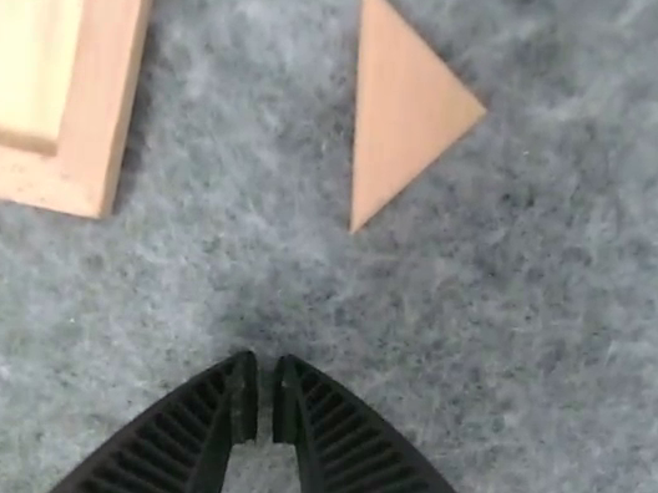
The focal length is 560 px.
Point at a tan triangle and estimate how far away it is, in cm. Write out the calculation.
Pixel: (404, 101)
Endpoints: (355, 106), (485, 113)
Size in the image = sqrt((485 - 355)**2 + (113 - 106)**2) = 130 px
True size ~ 2.5 cm
Depth = focal length * true size / size in the image = 560 * 2.5 / 130 = 10.8 cm
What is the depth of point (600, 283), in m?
0.129
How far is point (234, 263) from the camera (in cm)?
11.9
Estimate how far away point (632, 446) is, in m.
0.135
